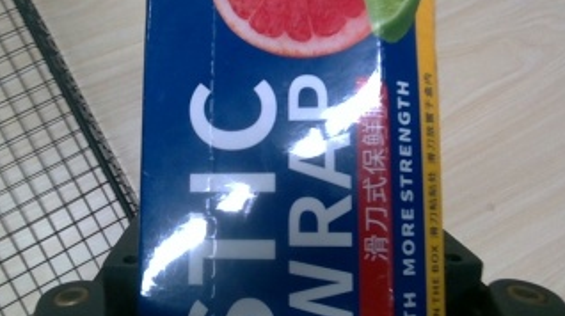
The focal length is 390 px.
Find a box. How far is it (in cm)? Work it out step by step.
Position in the image: (292, 304)
Endpoints: (143, 200), (439, 200)
Size in the image = 439 − 143 = 296 px
Physical size ≈ 5.4 cm
Depth = focal length × physical size / size in the image = 390 × 5.4 / 296 = 7.1 cm
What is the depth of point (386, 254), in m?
0.069
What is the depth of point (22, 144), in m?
0.246
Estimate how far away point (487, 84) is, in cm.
28.5
